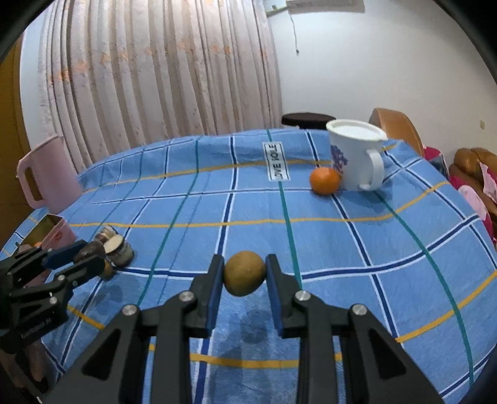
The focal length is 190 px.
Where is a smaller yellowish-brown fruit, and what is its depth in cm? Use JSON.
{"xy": [244, 273], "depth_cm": 10.3}
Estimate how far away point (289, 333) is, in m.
0.062
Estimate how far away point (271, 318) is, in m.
0.134
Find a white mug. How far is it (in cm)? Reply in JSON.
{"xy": [354, 155], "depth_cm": 22.8}
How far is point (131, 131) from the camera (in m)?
1.020
